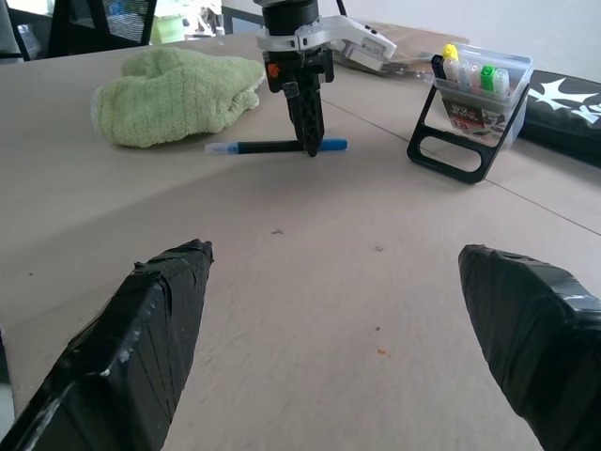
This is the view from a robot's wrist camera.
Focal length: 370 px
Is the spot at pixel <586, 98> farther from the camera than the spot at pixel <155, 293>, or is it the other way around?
the spot at pixel <586, 98>

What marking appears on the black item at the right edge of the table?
A white, spiky design.

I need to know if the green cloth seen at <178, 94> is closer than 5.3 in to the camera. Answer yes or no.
no

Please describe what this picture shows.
The picture shows a pale tabletop seen from between two black gripper fingers, with another robotic arm reaching down to a marker near a green cloth and a container of small bottles.

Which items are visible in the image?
A green cloth, a marker, a clear container holding bottles, a second robotic arm and two black gripper fingers are visible on or above a table.

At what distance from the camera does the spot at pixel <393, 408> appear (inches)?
about 6.2 in

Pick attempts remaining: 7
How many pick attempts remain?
7 pick attempts.

